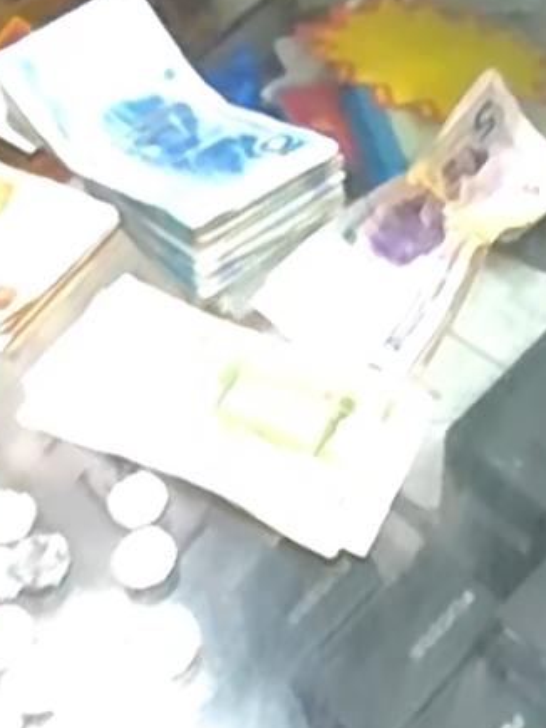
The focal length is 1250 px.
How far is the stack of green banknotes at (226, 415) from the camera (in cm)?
43.2
